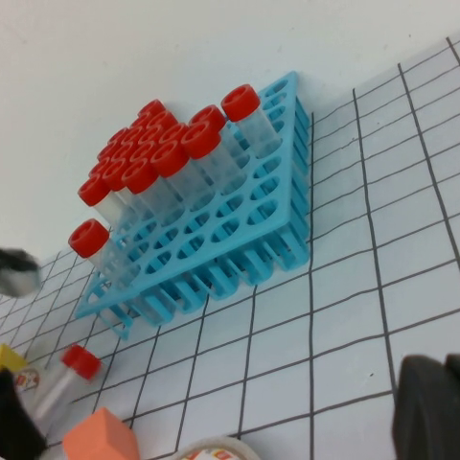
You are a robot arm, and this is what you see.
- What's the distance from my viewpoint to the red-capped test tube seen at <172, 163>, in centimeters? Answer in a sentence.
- Seen from the camera, the red-capped test tube seen at <172, 163> lies at a depth of 44 centimeters.
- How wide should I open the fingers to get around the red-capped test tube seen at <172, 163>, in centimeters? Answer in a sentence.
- From the image, the width of the red-capped test tube seen at <172, 163> is estimated at 2 centimeters.
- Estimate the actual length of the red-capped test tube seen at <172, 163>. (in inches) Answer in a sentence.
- The real-world length of the red-capped test tube seen at <172, 163> comes to approximately 2 inches.
